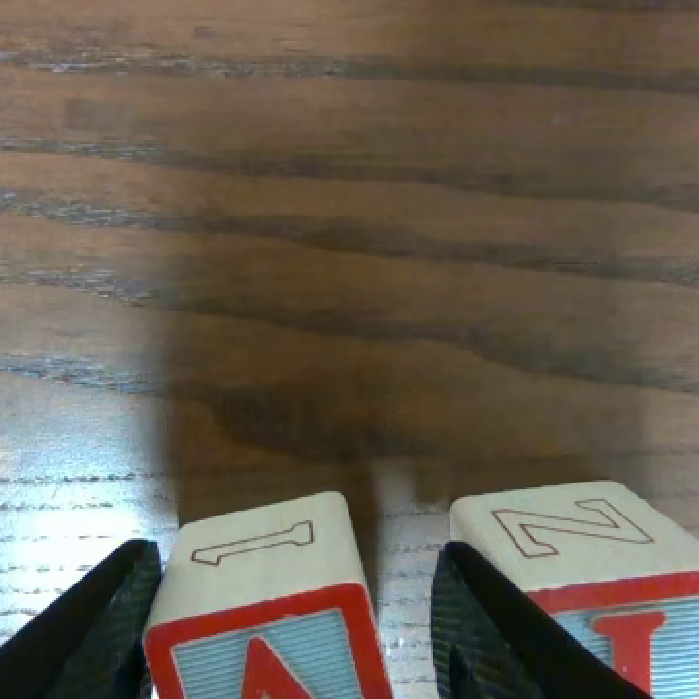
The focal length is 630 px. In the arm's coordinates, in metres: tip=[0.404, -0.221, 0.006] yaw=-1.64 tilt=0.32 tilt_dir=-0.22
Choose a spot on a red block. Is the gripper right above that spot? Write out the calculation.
Red block: at (257, 550)
Where the gripper would land: (285, 574)
Gap right in the picture ~ -0.004 m
Gap up in the picture ~ 0.005 m
Picture right, in the arm's axes = (cos(yaw), sin(yaw)) = (cos(-1.64), sin(-1.64)) = (-0.069, -0.998)
Picture up, in the arm's axes = (-sin(yaw), cos(yaw)) = (0.998, -0.069)
Move = gap right * picture right + gap up * picture up = -0.004 * (-0.069, -0.998) + 0.005 * (0.998, -0.069) = (0.005, 0.004) m
Goal = tip + move = (0.404, -0.221) + (0.005, 0.004) = (0.409, -0.217) m
Length of the move = sqrt(0.005**2 + 0.004**2) = 0.006 m
Lined up (within 0.02 m)? 0.006 < 0.02, so yes
